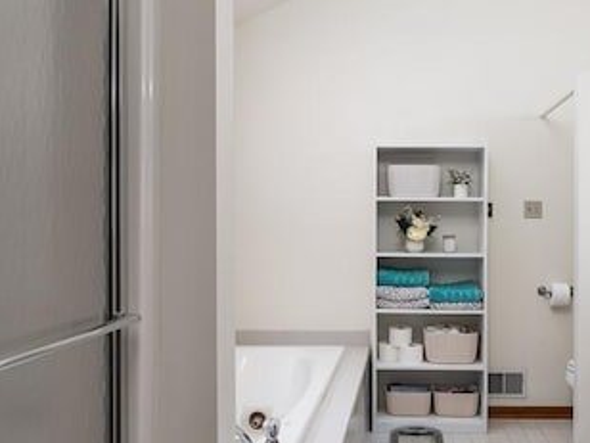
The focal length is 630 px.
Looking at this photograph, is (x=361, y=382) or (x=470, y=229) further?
(x=470, y=229)

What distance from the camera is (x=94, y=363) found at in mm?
1156

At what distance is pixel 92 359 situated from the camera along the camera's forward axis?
3.77ft

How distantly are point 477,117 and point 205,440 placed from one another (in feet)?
9.87

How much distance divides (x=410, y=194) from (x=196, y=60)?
2.48 m

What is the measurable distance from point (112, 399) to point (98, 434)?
0.23 feet

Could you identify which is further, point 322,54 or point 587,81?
point 322,54

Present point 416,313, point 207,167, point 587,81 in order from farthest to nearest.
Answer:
point 416,313 → point 587,81 → point 207,167

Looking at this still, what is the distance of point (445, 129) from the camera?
3.88 metres

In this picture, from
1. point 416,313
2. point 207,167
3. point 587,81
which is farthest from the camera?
point 416,313

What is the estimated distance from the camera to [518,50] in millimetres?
3798

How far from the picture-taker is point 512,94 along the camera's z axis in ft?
12.5

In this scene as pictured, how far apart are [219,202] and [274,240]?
2641mm

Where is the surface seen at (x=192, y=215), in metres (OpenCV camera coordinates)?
(-0.21, -0.01, 1.41)

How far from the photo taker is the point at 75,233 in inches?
42.6

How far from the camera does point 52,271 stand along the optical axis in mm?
1012

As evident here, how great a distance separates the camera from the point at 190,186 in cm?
141

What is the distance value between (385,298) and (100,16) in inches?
111

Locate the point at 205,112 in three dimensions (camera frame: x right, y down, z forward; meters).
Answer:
(-0.18, -0.24, 1.41)

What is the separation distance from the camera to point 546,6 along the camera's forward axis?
148 inches

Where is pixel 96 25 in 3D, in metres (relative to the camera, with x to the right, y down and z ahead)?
(-0.33, -0.34, 1.15)

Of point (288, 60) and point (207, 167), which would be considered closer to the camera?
point (207, 167)

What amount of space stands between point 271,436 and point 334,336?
1.83 meters
